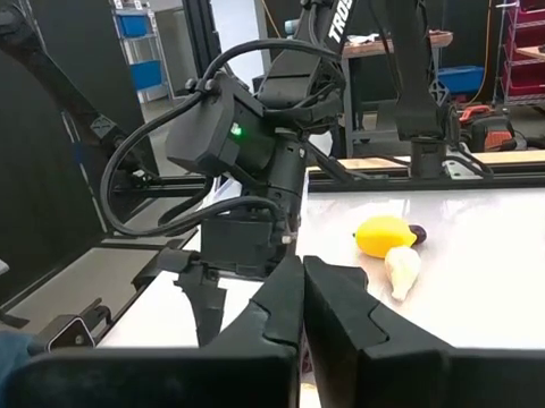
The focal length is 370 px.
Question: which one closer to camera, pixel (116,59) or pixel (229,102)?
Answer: pixel (229,102)

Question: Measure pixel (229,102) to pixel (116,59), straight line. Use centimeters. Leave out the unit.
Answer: 284.3

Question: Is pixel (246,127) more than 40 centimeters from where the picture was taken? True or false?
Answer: false

